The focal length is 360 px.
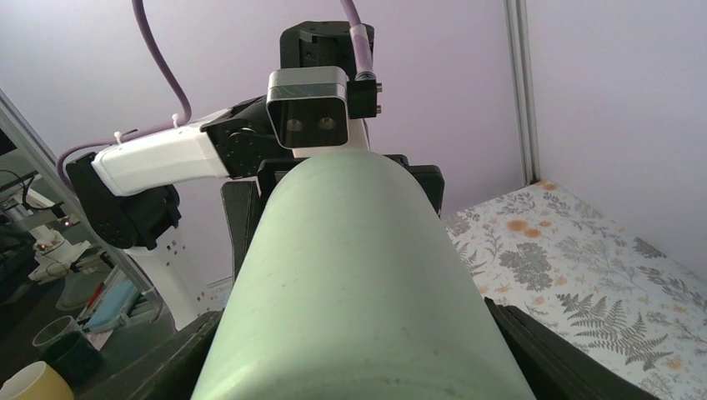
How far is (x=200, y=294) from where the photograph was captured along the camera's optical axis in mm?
535

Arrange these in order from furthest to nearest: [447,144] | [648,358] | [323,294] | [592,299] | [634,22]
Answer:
[447,144]
[592,299]
[634,22]
[648,358]
[323,294]

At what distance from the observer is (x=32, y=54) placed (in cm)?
64.7

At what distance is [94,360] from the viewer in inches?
31.27

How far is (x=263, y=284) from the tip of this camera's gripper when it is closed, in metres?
0.032

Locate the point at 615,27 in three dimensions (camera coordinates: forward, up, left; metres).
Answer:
(0.535, 0.266, -0.393)

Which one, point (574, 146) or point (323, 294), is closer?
point (323, 294)

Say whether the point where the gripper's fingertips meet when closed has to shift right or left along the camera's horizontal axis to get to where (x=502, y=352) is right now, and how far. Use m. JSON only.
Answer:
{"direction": "right", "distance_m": 0.027}

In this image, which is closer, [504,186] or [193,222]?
[193,222]

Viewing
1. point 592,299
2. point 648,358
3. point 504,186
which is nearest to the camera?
point 648,358

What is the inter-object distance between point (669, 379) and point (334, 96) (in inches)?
21.96

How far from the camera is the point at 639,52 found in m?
0.514

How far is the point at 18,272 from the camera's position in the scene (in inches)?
119.06

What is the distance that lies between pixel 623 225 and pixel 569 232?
0.092m

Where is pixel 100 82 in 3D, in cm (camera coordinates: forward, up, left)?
(68.4, 23.2, 49.1)

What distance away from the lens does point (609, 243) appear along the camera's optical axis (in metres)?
0.652

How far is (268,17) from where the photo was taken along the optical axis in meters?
0.675

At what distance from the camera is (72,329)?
806 millimetres

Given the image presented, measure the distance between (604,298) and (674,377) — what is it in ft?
0.442

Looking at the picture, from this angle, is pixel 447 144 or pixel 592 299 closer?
pixel 592 299

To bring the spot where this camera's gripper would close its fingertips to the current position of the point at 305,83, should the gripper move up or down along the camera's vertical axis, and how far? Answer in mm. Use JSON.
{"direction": "up", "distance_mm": 96}

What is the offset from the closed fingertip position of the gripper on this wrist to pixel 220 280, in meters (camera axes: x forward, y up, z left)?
(0.850, -0.170, 0.358)

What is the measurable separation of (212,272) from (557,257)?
80.2 centimetres

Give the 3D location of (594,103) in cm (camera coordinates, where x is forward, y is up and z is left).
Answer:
(63.3, 17.8, -42.8)

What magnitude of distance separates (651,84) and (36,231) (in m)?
1.749

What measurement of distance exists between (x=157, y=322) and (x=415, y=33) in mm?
891

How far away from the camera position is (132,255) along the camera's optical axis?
1.524 ft
